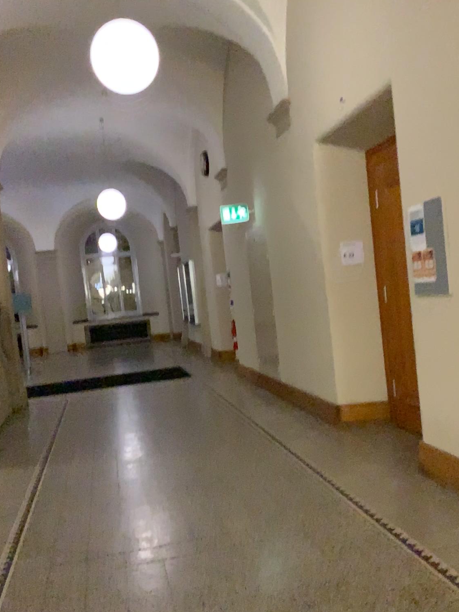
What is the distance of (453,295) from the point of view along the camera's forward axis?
392 cm

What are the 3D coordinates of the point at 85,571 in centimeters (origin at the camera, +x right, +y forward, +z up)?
(-75, 339, -139)

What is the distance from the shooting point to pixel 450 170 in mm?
3781

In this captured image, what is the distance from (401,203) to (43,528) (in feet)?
10.3

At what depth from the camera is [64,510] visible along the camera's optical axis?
4.32m

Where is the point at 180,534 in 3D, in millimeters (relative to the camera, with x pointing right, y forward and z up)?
(-281, 3737, -1324)

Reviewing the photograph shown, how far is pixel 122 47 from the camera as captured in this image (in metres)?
4.81

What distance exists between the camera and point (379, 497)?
3.98m

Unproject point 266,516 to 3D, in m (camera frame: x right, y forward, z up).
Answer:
(0.22, 3.89, -1.27)

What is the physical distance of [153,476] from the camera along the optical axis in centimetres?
485

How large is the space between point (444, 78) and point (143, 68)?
7.43ft

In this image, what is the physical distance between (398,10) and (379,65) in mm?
370

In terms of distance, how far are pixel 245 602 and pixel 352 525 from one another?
950 mm

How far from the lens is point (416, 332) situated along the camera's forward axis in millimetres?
4457

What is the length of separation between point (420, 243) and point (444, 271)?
261 mm

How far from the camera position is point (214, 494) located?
14.3 ft

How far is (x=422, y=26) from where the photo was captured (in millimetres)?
3910
